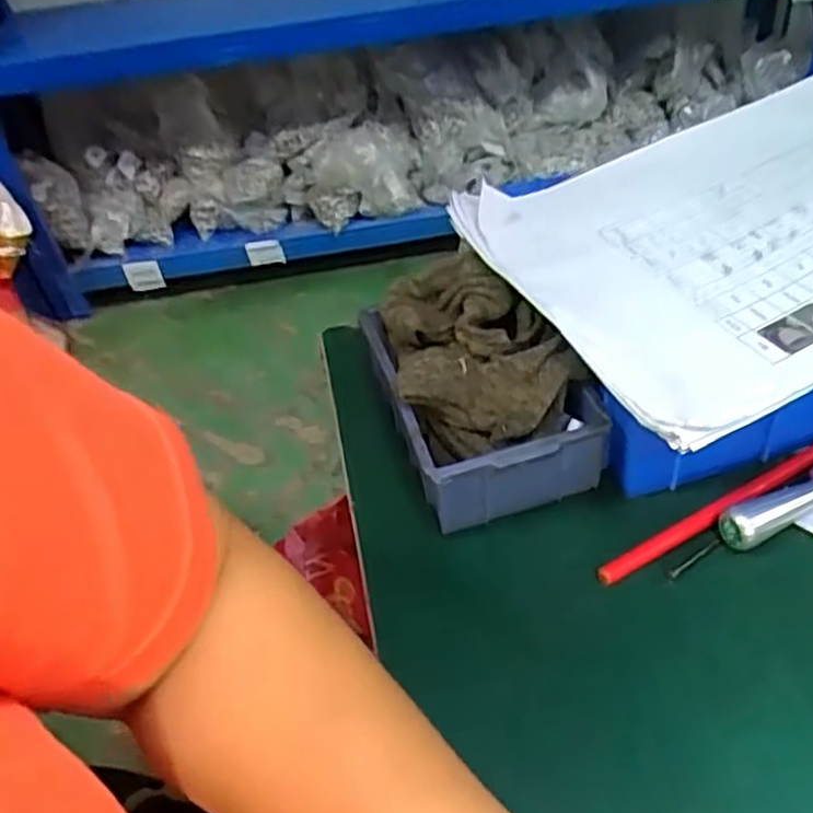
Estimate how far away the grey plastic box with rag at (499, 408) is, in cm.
40.7
